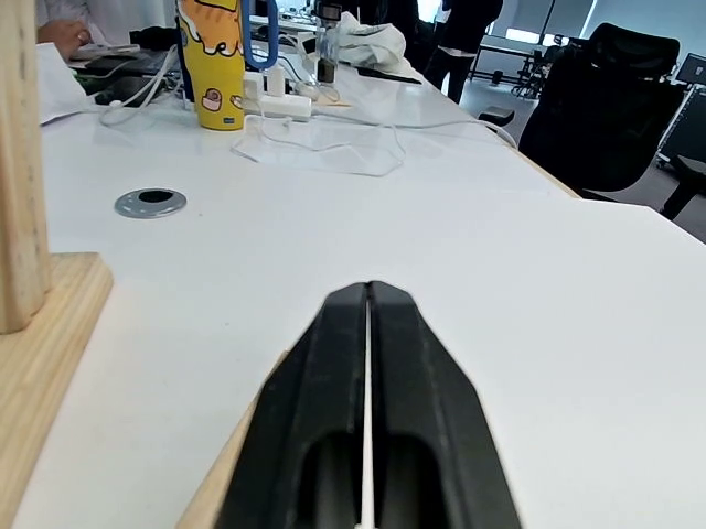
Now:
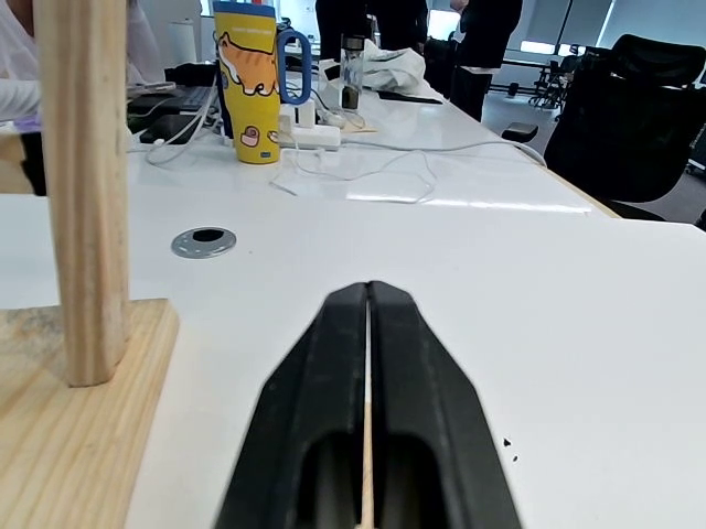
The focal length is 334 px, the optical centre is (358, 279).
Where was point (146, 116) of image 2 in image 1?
[104, 77]
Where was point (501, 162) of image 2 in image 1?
[472, 142]
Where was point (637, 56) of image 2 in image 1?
[615, 47]
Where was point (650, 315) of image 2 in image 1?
[596, 286]
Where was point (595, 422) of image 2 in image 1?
[529, 381]
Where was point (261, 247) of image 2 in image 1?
[214, 210]
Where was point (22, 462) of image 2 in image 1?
out of view
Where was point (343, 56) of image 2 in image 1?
[319, 26]
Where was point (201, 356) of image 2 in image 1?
[134, 313]
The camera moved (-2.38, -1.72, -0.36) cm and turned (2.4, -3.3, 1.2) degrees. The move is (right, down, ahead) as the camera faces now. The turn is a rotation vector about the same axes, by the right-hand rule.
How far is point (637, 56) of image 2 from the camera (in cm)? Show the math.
Match in image 1: (615, 47)
Lens distortion: small
With the camera's turn undone = (615, 47) rotated by (-2.4, 3.3, -1.2) degrees = (634, 51)
Disparity in y = 51 - 56 = -5 px, too small to triangulate
Depth ≈ 123.6 cm
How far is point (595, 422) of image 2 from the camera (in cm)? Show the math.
Match in image 1: (529, 381)
Lens distortion: small
With the camera's turn undone = (529, 381) rotated by (-2.4, 3.3, -1.2) degrees = (559, 396)
Disparity in x = 559 - 595 = -36 px
Pixels from centre = 559 - 358 = 201 px
Depth = (focal length * move right - pixels from centre * move ahead) / disparity = (334 * (-2.38) - 201 * (-0.36)) / (-36) = (-794.92 - (-72.36)) / (-36) = -722.56 / (-36) = 20.1 cm
